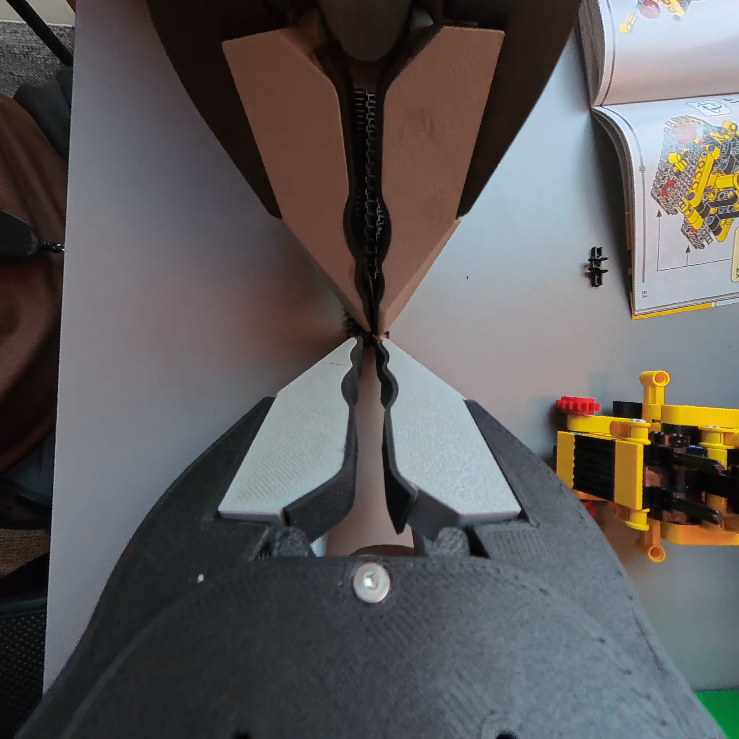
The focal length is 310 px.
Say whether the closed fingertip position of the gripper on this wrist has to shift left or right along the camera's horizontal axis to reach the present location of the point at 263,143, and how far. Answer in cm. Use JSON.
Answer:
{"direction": "left", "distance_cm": 2.8}

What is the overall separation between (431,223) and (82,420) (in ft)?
0.569

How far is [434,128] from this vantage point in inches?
3.11

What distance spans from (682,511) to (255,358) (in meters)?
0.181

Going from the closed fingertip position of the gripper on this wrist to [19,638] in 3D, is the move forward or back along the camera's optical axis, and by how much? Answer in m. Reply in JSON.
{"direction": "forward", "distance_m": 0.023}

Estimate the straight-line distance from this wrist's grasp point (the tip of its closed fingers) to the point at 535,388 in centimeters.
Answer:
9.1

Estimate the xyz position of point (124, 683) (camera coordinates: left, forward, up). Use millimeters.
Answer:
(31, 40, -40)

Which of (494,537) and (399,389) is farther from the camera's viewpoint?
(399,389)

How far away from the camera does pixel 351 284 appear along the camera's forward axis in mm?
118

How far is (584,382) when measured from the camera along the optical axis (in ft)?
0.540

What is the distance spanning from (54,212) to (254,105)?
246mm

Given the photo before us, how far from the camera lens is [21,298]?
200 millimetres

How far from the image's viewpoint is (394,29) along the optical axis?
83 mm

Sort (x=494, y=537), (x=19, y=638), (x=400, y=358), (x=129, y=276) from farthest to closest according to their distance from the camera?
(x=19, y=638)
(x=129, y=276)
(x=400, y=358)
(x=494, y=537)

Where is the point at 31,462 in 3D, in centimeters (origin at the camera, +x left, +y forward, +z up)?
(26.4, 24.2, -7.3)

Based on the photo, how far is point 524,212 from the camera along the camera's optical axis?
0.546 ft

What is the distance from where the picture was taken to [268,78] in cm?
7.4

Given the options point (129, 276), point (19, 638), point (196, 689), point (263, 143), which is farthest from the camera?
point (19, 638)

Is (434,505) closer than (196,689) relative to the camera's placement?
No

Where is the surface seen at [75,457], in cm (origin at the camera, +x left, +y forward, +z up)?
(13.5, 14.2, -4.0)

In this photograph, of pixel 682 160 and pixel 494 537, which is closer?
pixel 494 537

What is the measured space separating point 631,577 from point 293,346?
0.211m

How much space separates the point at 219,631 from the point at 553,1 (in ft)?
0.415

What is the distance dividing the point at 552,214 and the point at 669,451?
0.126 meters

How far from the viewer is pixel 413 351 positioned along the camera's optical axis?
158mm

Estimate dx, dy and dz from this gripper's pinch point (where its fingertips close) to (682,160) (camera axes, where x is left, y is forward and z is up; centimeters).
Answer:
(-15.9, 0.4, 9.2)

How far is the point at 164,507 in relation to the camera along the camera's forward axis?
0.212 feet
